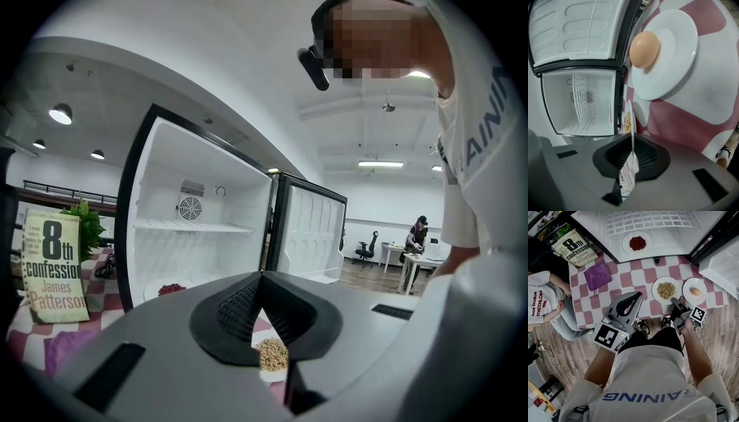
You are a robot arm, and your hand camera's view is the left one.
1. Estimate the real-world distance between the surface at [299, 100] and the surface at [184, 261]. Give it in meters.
About 3.25 m
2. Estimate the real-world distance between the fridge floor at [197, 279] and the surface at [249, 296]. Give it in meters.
About 0.42 m
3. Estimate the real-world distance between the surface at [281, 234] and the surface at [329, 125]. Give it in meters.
About 3.38 m
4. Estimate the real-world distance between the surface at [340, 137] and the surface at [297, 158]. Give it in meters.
About 1.63 m
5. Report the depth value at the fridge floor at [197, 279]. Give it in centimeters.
About 39 cm
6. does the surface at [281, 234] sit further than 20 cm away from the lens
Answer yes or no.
Yes
